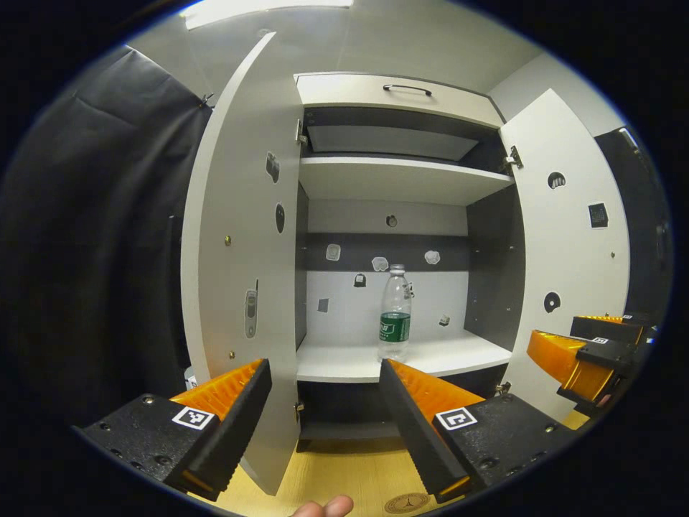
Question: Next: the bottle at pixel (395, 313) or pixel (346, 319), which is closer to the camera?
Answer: The bottle at pixel (395, 313).

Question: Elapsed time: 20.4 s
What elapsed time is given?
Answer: The elapsed time given is 20.4 s.

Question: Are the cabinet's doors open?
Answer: Yes, both of the cabinet's doors are open.

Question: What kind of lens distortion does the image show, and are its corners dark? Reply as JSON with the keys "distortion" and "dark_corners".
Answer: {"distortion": "fisheye", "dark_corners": true}

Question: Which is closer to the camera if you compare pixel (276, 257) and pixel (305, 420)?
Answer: Pixel (276, 257).

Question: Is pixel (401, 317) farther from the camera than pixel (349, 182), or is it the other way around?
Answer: Pixel (349, 182).

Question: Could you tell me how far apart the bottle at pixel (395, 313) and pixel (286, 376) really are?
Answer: About 22.8 cm.

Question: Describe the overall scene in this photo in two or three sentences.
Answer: A fisheye view shows an open white cabinet with grey inner sides, and a clear bottle with a green label stands on one of its shelves. Black and orange gripper jaws with square printed markers reach in from the bottom of the view, and small stickers dot the doors and back panel. A dark, wrinkled sheet hangs on the left, and a few fingertips show at the bottom edge.

